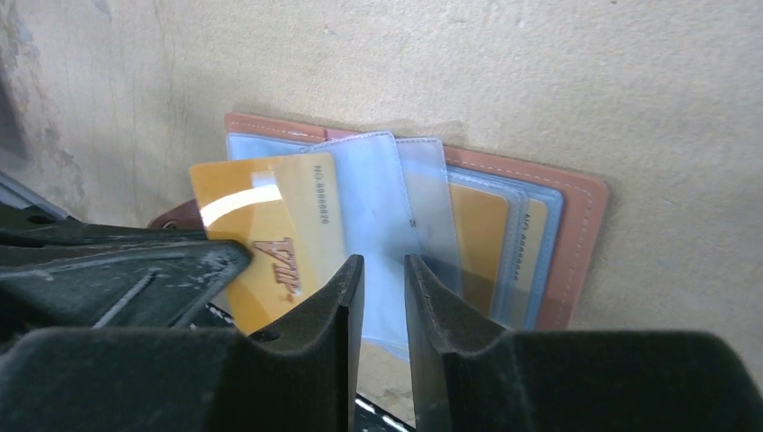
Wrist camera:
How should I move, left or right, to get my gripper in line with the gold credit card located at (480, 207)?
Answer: Right
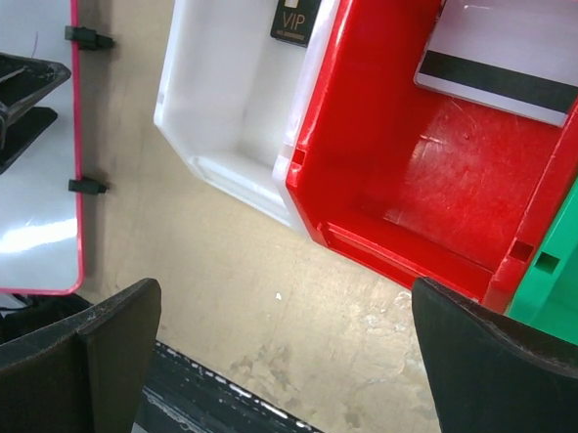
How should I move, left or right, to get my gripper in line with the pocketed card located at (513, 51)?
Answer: Right
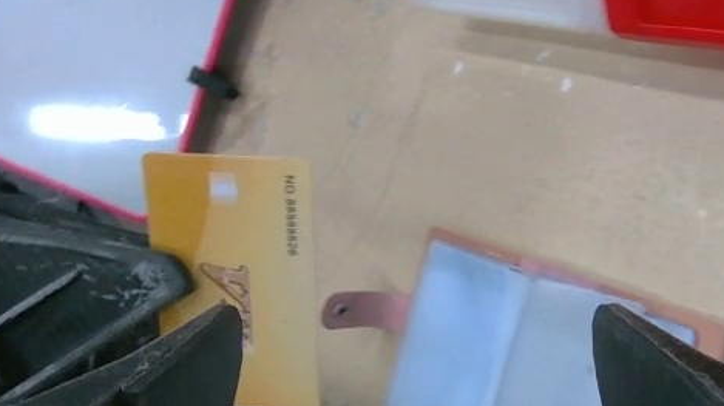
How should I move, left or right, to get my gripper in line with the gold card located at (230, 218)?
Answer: Left
